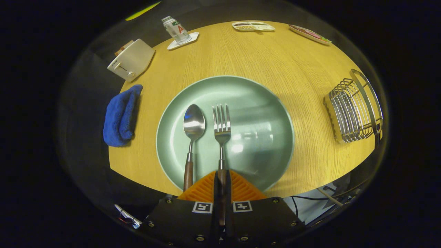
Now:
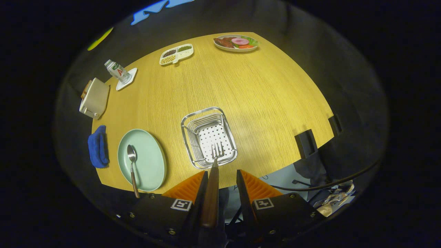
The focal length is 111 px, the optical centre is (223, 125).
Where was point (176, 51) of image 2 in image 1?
[250, 24]
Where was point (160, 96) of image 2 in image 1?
[254, 53]
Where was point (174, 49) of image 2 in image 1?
[246, 23]
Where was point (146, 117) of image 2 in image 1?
[235, 70]
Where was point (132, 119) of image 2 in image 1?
[201, 72]
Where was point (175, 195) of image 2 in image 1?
on the gripper
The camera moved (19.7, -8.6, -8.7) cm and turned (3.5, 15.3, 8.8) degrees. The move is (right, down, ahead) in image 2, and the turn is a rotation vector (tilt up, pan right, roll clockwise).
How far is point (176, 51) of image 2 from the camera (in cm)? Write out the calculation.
Same point in image 1: (250, 24)
Lens distortion: too large to triangulate
Depth ~ 38.2 cm
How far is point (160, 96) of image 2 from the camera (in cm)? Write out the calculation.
Same point in image 1: (254, 53)
Lens distortion: too large to triangulate
Depth ~ 31.6 cm
